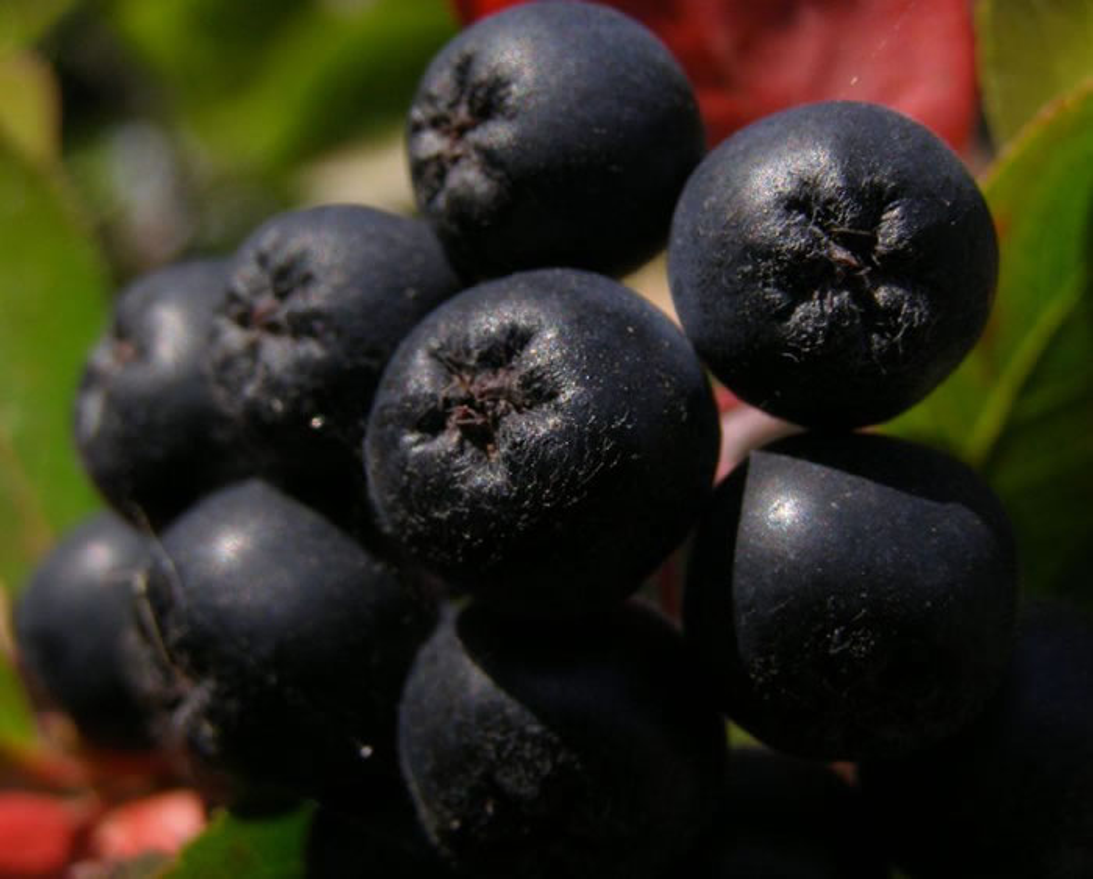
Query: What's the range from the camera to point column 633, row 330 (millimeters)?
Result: 60 millimeters
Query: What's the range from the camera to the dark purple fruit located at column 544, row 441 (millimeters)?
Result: 58 millimeters
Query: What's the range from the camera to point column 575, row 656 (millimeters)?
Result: 62 millimeters
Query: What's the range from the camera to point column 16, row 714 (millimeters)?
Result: 84 millimeters
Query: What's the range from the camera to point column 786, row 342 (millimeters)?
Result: 60 millimeters
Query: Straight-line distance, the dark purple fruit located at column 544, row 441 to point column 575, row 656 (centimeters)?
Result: 0.7 centimeters
